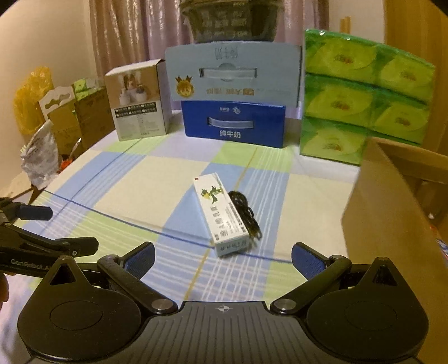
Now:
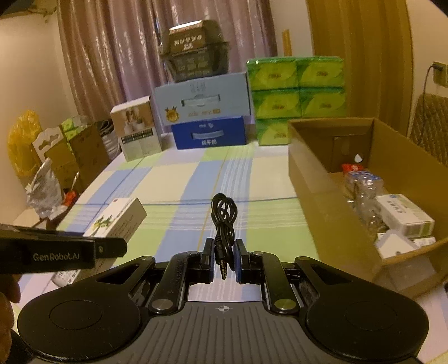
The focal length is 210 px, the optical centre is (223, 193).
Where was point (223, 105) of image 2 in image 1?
[260, 85]
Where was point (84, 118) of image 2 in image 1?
[99, 80]
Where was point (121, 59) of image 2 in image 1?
[151, 21]
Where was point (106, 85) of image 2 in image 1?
[130, 47]
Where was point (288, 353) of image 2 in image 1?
on the gripper
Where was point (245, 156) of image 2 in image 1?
[279, 167]
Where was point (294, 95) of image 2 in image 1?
[365, 94]
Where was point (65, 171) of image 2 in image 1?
[66, 136]
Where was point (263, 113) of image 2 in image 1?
[317, 109]
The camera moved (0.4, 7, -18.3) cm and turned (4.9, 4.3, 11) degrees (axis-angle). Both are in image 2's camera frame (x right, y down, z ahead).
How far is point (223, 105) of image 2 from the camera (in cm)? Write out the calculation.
In image 1: (260, 85)
Lens distortion: too large to triangulate
Depth ≈ 55.3 cm
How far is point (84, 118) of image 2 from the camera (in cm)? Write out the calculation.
In image 1: (99, 80)
Lens distortion: too large to triangulate
Depth ≈ 126.3 cm
